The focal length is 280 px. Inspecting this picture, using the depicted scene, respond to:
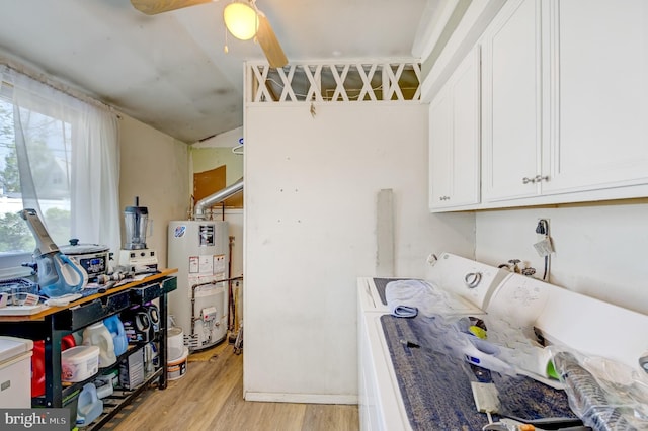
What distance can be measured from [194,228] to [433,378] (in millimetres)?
2547

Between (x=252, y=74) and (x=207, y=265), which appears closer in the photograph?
(x=252, y=74)

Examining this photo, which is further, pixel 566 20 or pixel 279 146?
pixel 279 146

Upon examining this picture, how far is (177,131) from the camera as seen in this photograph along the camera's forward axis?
2.95 m

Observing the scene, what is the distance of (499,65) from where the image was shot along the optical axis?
108 cm

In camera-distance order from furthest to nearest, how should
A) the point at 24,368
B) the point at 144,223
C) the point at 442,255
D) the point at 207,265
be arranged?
the point at 207,265, the point at 144,223, the point at 442,255, the point at 24,368

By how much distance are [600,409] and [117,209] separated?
2800 mm

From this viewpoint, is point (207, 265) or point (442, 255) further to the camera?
point (207, 265)

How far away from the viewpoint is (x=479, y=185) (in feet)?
4.10

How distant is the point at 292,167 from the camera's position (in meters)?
2.06

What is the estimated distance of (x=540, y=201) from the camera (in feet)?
2.93

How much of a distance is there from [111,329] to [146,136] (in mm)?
1780

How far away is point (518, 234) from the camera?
57.6 inches

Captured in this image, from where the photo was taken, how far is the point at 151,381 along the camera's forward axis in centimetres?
206

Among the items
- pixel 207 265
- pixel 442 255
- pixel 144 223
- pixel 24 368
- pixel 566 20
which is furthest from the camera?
pixel 207 265

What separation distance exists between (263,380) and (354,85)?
245 cm

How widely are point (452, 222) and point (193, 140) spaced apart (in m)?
2.94

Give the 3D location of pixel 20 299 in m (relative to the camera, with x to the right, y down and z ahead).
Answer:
(-1.50, 0.42, 1.36)

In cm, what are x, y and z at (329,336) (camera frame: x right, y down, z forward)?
(4, 91, 206)

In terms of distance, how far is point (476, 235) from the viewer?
1.99 m

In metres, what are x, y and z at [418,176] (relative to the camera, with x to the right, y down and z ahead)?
(0.70, -0.29, 2.03)

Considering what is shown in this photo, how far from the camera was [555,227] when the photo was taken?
1190 mm

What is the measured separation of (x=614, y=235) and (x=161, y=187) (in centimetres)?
329
